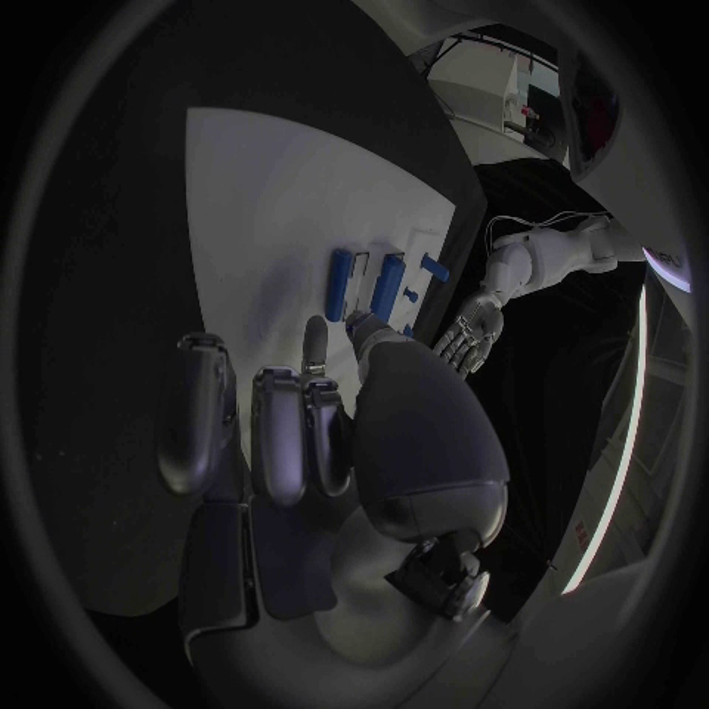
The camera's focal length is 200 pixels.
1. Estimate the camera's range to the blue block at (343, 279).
15.2 cm
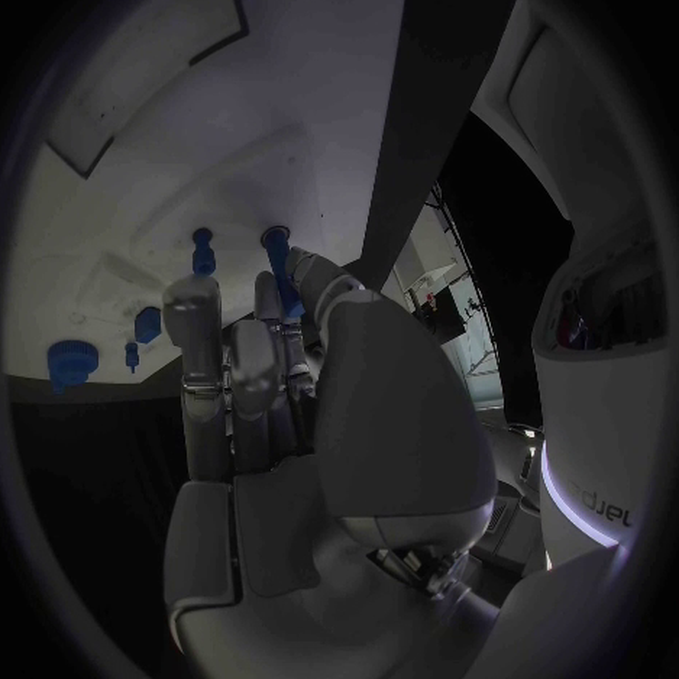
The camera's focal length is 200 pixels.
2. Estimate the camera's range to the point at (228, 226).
9.7 cm
